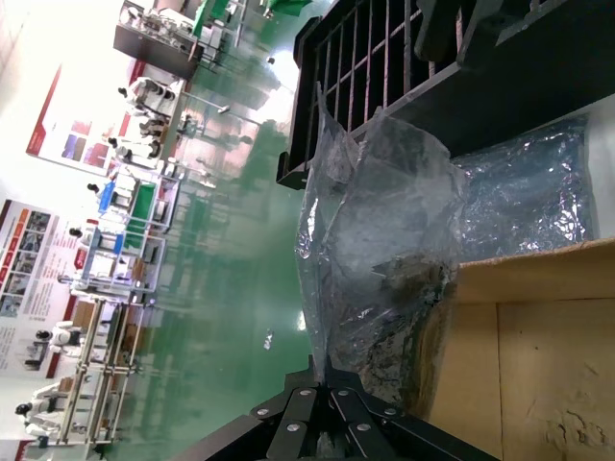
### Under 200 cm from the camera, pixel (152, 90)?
No

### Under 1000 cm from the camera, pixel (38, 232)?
Yes

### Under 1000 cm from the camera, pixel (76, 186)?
Yes

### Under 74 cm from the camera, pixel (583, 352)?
Yes

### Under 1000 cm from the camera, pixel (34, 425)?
Yes

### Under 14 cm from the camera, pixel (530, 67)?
No

